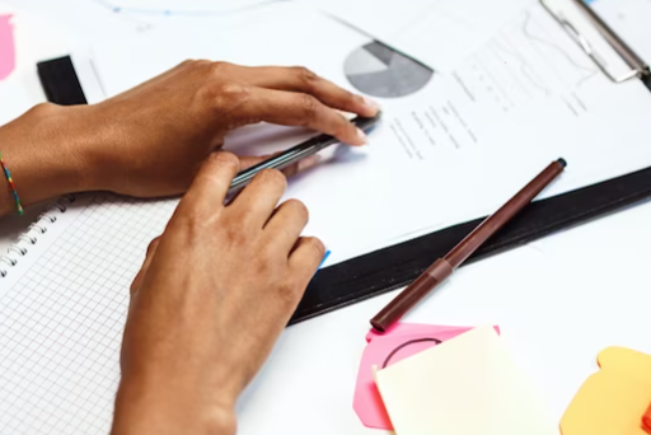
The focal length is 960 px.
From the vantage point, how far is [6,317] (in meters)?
0.75

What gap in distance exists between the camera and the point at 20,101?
0.95m

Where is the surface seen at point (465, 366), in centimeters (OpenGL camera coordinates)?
(11, -11, -72)

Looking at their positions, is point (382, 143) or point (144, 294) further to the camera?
point (382, 143)

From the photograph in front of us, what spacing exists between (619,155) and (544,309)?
0.61ft

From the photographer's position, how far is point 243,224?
75 centimetres

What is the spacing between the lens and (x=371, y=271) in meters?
0.78

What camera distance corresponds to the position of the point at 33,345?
73cm

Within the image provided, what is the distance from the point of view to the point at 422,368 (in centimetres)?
72

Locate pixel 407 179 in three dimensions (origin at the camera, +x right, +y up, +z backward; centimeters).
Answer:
(7, 3, -85)

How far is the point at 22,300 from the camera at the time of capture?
0.76 metres

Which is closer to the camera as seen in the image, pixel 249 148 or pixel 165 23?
pixel 249 148

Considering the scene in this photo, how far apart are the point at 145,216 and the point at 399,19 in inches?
14.0

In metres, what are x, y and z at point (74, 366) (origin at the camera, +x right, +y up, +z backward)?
(-0.19, -0.11, -0.72)

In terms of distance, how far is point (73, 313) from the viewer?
29.5 inches

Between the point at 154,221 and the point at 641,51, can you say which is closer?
the point at 154,221

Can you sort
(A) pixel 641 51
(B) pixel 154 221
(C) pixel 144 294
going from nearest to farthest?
(C) pixel 144 294 → (B) pixel 154 221 → (A) pixel 641 51

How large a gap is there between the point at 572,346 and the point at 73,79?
1.79 ft

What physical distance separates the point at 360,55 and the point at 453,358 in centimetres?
37

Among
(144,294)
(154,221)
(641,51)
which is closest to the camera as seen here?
(144,294)

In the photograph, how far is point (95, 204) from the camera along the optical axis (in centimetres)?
84

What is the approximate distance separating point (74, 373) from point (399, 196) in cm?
31
